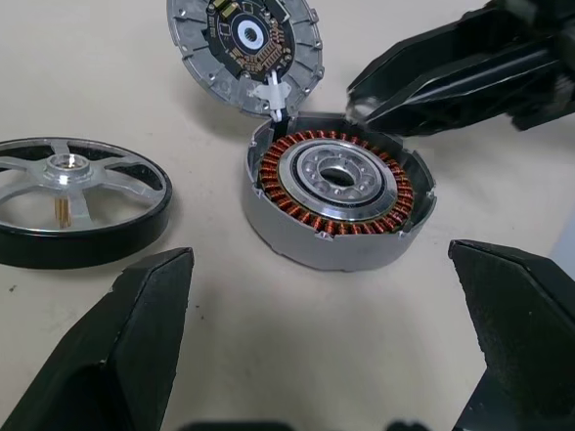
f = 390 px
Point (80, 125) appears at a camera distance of 197 mm.
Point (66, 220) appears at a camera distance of 148 mm.
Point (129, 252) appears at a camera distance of 147 mm.
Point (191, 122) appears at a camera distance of 219 mm.
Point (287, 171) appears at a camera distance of 183 mm.
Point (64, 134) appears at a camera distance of 190 mm.
